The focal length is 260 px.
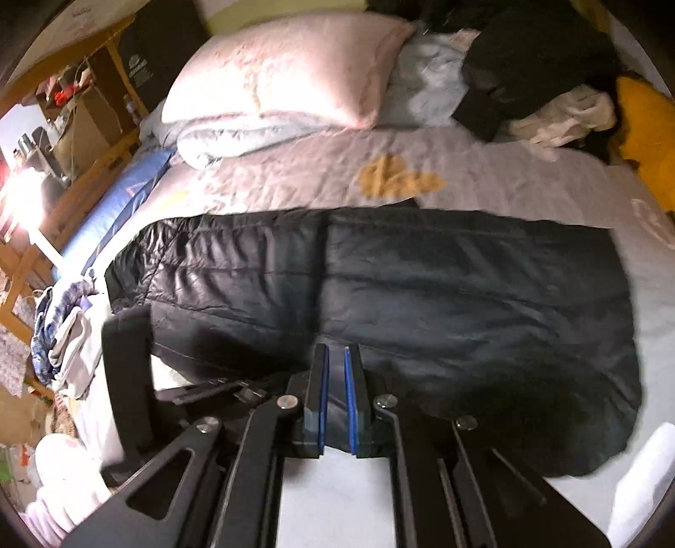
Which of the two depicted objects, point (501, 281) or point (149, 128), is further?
point (149, 128)

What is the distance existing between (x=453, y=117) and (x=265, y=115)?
43.2 centimetres

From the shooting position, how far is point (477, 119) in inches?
13.59

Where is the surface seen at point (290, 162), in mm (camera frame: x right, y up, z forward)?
(-92, 247, 480)

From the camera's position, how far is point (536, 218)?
0.24 metres

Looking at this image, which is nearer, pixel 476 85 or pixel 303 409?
pixel 303 409

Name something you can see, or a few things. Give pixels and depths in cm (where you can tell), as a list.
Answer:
- grey bedspread (484, 168): 31.7 cm
- black quilted puffer jacket (379, 304)

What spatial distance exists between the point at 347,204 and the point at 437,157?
178mm

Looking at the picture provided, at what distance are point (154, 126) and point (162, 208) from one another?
479 mm

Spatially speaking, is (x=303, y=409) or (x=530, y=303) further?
(x=530, y=303)

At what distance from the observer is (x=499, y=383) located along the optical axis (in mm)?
149

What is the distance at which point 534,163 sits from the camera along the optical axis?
0.30 m

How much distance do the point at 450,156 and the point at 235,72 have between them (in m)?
0.53

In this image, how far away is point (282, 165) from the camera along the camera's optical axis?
48.8cm

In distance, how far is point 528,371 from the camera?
0.14m

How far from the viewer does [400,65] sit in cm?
44.0

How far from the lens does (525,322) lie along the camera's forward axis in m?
0.16

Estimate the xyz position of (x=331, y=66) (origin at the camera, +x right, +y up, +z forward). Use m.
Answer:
(-0.009, 0.436, 0.383)
